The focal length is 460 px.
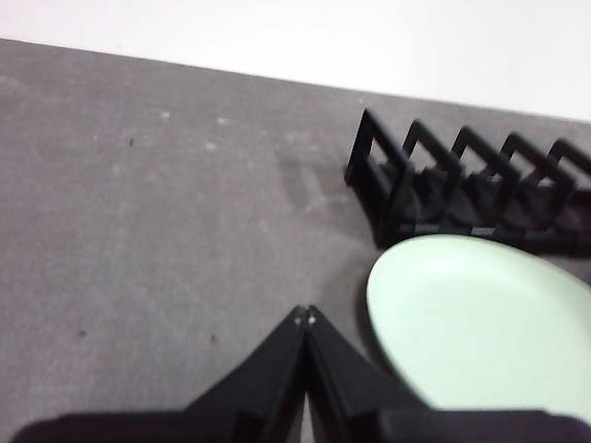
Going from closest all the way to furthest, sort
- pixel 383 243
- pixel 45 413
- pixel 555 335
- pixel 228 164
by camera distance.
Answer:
1. pixel 45 413
2. pixel 555 335
3. pixel 383 243
4. pixel 228 164

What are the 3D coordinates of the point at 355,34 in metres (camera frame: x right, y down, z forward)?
(0.092, -0.284, 0.711)

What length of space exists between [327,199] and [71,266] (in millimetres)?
230

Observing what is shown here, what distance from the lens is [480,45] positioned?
0.757m

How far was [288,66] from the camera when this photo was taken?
2.366 feet

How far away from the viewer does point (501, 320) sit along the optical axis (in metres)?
0.344

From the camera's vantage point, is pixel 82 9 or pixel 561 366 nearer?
pixel 561 366

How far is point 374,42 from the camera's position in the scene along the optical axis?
2.374ft

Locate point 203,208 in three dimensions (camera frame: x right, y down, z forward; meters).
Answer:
(-0.077, -0.011, 0.389)

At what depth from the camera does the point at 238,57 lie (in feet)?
2.297

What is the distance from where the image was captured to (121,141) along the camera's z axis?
459 mm

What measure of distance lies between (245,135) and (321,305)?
0.882 feet

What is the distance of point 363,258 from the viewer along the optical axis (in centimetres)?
37.7

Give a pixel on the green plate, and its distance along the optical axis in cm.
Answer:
[502, 324], 33.9 cm

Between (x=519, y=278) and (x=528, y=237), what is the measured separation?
0.066m

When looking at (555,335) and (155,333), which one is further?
(555,335)

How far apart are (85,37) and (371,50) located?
0.413m

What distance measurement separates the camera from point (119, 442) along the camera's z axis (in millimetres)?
53
